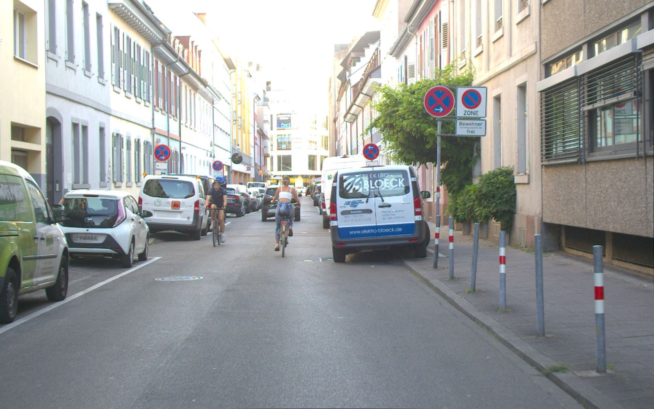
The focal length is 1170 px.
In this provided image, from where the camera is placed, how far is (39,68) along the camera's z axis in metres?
28.5

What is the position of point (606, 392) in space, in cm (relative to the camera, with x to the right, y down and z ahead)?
(198, 134, 821)

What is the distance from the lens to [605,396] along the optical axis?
8.13 m

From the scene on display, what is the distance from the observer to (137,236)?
2190 cm

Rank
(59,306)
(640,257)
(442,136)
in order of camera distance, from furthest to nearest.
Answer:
(442,136) > (640,257) > (59,306)

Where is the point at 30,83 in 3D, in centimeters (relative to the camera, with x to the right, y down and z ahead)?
(-698, -275, 2765)

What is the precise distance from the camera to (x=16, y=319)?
12802 millimetres

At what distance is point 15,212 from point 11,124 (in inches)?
542

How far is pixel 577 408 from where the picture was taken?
25.8 ft

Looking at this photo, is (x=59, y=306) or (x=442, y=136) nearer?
(x=59, y=306)

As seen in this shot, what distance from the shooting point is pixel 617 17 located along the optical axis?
17.6m

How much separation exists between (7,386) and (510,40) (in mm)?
20836

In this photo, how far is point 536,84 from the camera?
81.9 ft

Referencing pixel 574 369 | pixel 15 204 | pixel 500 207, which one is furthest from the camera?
pixel 500 207

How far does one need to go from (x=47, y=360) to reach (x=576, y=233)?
46.8 feet

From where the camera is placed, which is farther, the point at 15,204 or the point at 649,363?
the point at 15,204

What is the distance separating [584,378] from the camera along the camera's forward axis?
8.69 meters

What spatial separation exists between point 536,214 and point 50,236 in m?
12.4

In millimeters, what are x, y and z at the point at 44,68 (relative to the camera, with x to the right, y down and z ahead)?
(-6980, -3269, 29104)

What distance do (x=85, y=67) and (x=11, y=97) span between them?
9135mm

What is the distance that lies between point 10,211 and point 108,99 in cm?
2676

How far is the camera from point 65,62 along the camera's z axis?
106ft

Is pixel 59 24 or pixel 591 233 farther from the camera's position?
pixel 59 24
